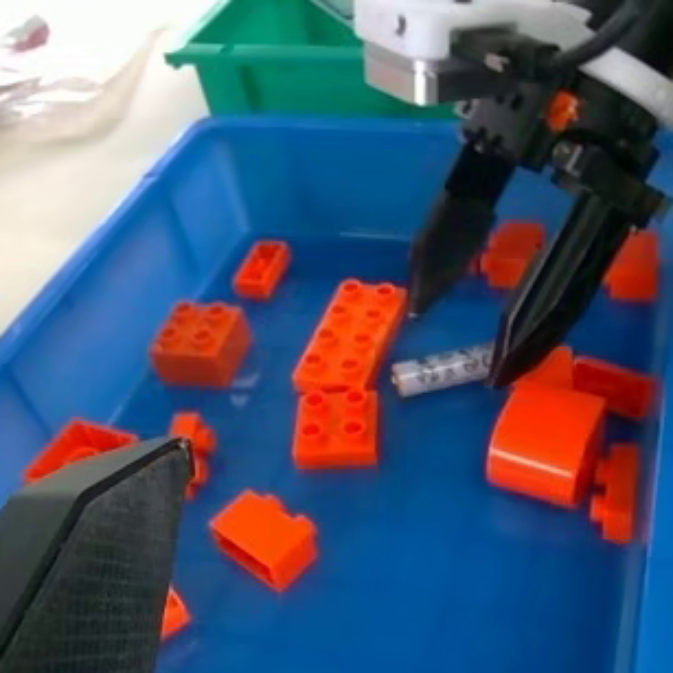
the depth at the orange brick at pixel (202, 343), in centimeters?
It's 32.5 centimeters away.
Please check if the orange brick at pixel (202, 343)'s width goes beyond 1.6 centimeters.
yes
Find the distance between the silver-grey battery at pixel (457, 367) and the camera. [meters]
Its depth is about 0.318 meters.
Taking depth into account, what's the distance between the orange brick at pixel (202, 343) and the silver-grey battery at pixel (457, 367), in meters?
About 0.096 meters apart.
